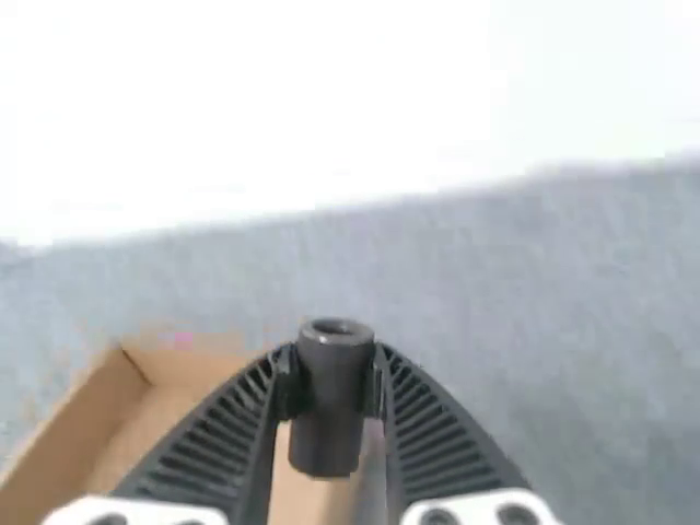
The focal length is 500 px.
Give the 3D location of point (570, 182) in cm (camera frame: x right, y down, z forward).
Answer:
(18.6, -6.3, 41.1)

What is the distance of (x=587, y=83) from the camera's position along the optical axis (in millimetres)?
375

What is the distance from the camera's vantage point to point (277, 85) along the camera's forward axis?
0.40m

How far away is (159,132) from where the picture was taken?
431mm

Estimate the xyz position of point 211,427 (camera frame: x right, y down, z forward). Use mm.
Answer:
(-24, 31, 91)

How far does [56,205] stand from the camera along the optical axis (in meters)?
0.50

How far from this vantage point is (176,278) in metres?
0.44

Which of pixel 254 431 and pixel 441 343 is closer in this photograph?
pixel 254 431

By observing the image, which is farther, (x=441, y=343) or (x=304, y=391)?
(x=441, y=343)

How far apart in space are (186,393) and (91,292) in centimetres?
18.0

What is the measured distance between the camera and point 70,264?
49.4cm

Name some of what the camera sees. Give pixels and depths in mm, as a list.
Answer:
- black sleeve (329,406): 114 mm

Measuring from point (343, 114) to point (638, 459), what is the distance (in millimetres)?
311

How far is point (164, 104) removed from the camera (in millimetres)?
411

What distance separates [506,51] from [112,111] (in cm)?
32.0

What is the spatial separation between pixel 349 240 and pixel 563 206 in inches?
6.87

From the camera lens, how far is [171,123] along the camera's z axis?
1.388ft

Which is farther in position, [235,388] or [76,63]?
[76,63]
